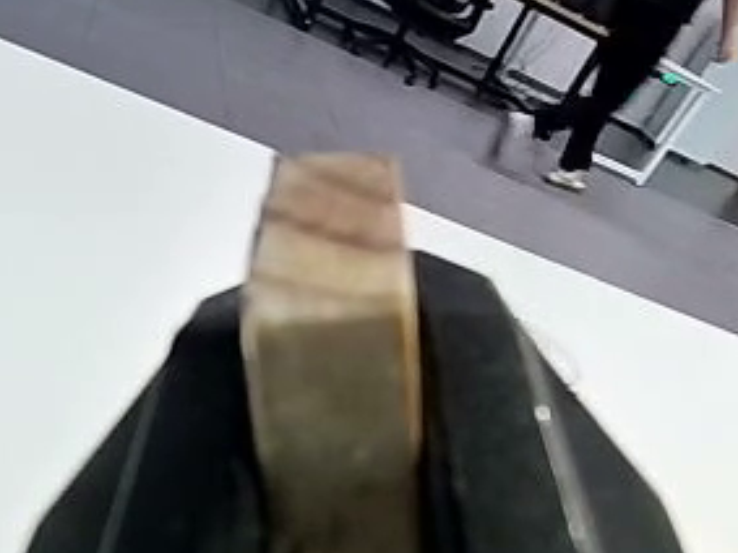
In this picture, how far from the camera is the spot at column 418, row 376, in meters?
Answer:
roughly 0.068 meters
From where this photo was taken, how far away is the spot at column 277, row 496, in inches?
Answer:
roughly 2.5 inches
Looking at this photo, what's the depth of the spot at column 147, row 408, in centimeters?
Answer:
roughly 6.4 centimeters
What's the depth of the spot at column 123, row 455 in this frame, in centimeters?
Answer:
roughly 6.0 centimeters
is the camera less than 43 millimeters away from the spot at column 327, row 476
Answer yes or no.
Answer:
no
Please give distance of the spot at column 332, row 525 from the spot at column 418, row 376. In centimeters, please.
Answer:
roughly 1.4 centimeters
